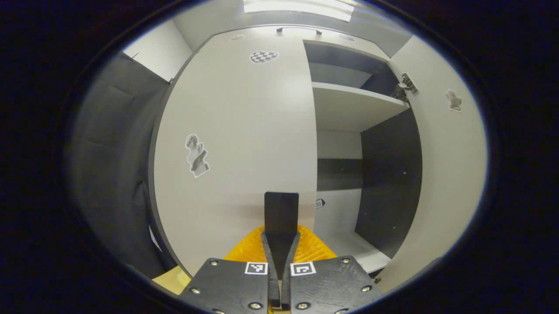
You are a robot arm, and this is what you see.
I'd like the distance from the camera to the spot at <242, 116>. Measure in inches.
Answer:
About 6.5 in
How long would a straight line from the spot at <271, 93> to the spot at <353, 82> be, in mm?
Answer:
About 395 mm
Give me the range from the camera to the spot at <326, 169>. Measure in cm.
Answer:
About 45.7 cm
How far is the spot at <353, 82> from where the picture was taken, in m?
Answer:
About 0.369 m
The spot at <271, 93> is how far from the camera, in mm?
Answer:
About 166 mm
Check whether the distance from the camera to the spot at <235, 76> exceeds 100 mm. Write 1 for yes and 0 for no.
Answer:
1
